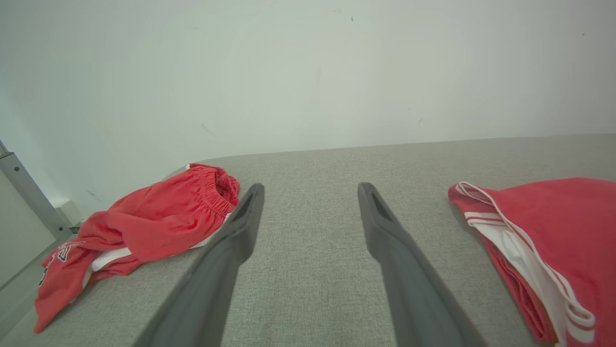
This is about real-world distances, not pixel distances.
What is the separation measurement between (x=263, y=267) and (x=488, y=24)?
2.303 ft

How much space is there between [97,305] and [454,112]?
77.9cm

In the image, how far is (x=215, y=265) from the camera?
6.8 cm

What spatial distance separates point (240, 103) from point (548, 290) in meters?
0.641

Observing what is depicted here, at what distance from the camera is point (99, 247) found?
0.247 m

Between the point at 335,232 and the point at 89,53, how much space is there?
0.748 meters

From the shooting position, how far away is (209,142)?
2.173ft

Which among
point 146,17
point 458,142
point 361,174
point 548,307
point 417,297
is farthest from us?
point 146,17

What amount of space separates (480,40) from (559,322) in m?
0.613

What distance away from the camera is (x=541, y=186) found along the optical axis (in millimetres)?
259

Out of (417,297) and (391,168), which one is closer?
(417,297)

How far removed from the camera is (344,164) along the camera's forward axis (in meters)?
0.405

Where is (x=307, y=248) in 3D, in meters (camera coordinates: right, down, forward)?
(0.000, 0.069, 0.254)

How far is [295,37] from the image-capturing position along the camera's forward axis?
539 millimetres

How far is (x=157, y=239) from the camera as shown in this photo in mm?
241

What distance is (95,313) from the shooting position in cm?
22.1

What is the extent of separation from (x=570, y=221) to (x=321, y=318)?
0.252 meters

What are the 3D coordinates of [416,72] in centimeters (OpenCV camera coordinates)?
(26.5, -27.4, 56.9)

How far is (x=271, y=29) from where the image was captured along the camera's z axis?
532mm

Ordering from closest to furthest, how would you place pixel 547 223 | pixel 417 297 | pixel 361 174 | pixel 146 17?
pixel 417 297 → pixel 547 223 → pixel 361 174 → pixel 146 17

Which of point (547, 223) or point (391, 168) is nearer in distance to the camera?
point (547, 223)

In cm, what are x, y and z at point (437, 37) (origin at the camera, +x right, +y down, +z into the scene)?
(30.1, -34.0, 53.3)

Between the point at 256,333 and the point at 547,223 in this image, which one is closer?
the point at 256,333
